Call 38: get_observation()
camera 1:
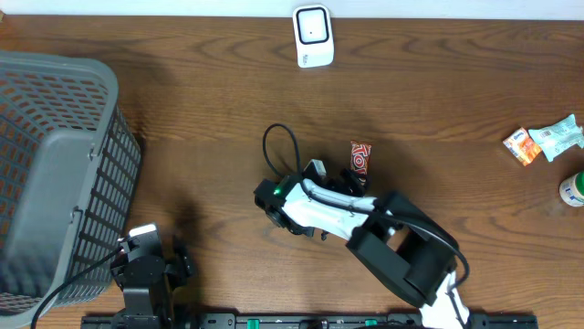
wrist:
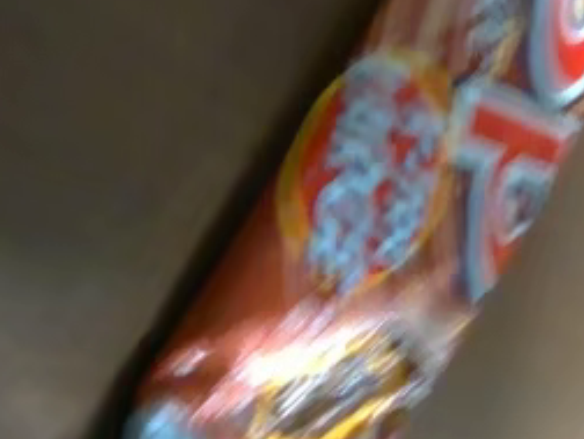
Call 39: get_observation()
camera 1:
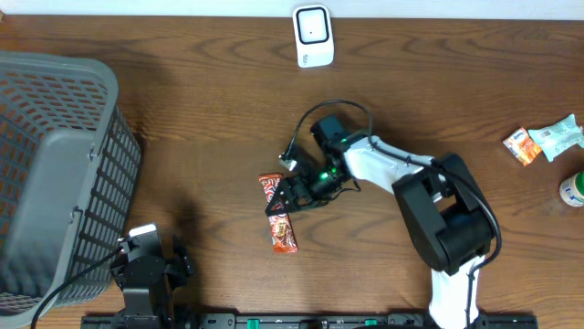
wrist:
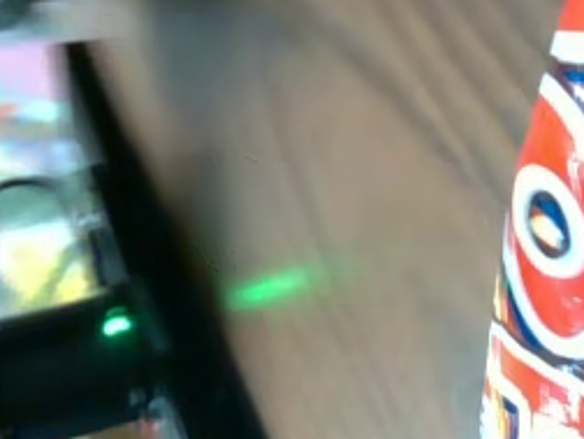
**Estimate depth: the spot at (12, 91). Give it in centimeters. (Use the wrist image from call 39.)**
Depth: 94.5 centimeters.

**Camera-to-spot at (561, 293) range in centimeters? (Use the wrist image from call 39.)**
Roughly 8.8 centimeters.

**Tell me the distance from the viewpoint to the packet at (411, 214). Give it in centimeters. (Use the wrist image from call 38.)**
Roughly 10.6 centimeters.

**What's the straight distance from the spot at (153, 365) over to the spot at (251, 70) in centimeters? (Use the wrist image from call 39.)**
16.8 centimeters or so.

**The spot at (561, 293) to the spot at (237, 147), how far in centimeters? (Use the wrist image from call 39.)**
Best guess: 18.1 centimeters.

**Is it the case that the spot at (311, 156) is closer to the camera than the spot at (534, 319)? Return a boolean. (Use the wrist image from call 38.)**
True

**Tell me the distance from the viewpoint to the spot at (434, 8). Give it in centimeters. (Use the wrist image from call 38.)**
10.8 centimeters.

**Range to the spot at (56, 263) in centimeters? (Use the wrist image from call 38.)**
The camera is 9.0 centimeters from the spot at (56, 263).

